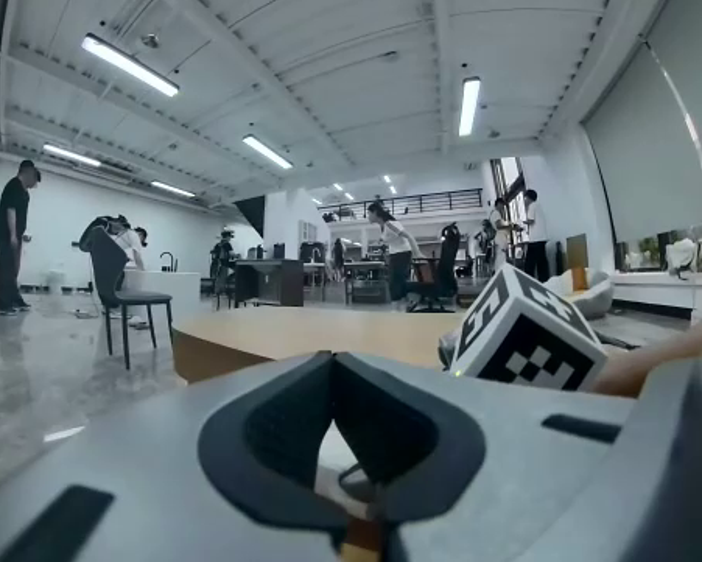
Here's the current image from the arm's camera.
<question>Estimate how far from the lens the spot at 452,61 is. (in m)</question>
<answer>That's 1.8 meters.</answer>
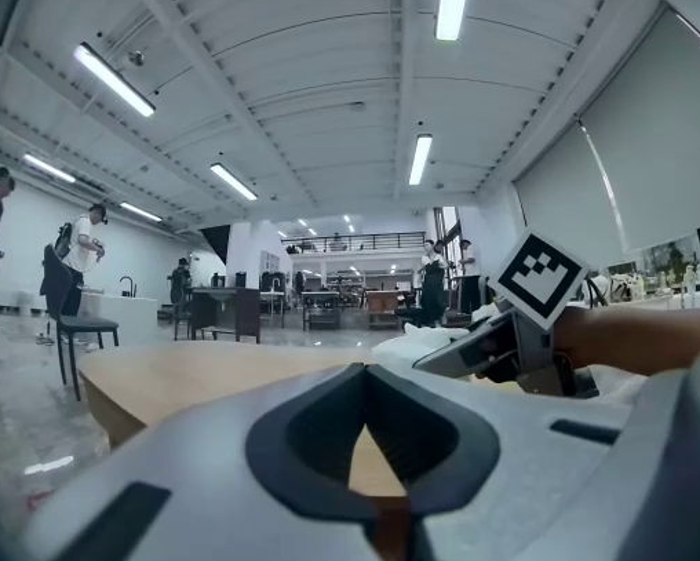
<question>Estimate how far from the lens the spot at 280,109 is. (in m)</question>
<answer>That's 2.0 meters.</answer>
